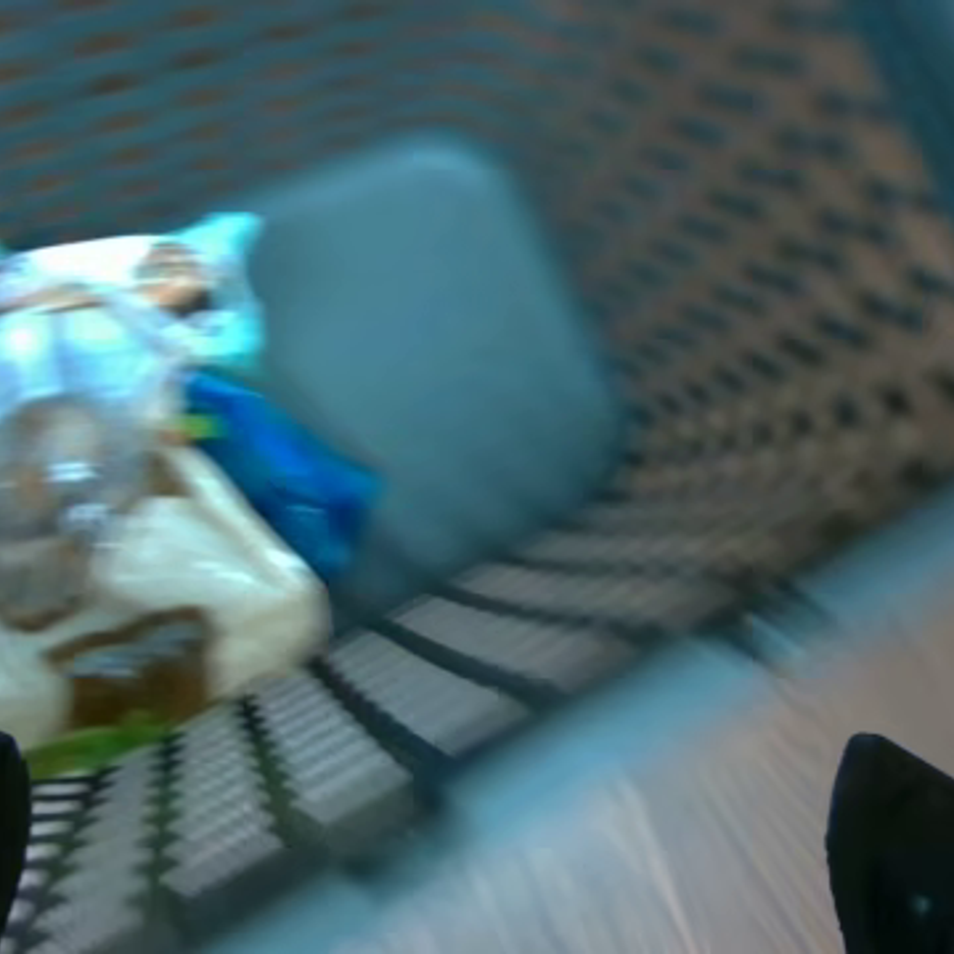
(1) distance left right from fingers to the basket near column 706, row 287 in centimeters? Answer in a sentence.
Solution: Measured left/right from the fingertips, the basket sits 13.2 centimetres right.
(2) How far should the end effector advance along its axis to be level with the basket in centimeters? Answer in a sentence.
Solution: The basket lies ahead of the gripper tips, along the gripper axis, by 32.0 centimetres.
